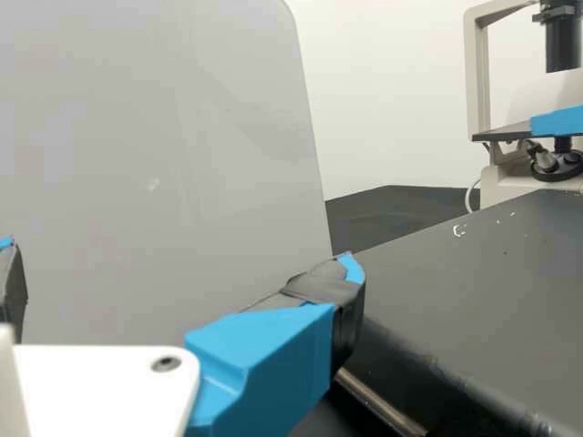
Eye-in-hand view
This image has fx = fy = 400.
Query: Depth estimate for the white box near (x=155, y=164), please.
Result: About 11.2 inches.
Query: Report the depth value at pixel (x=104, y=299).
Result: About 10.8 inches.
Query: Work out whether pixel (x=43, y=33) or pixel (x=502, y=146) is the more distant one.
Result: Pixel (x=502, y=146).
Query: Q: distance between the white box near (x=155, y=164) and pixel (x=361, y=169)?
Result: About 38.0 inches.
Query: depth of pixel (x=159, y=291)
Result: About 11.6 inches.
